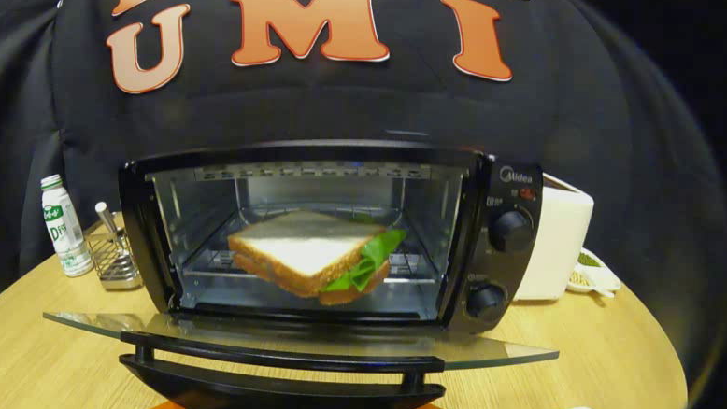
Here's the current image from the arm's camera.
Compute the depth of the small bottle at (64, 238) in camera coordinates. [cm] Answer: 27.2cm
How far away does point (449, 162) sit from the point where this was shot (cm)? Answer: 20.0cm
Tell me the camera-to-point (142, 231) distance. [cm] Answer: 19.0cm
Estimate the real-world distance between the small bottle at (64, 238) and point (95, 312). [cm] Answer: 15.5cm
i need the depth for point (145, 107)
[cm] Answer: 57.1cm
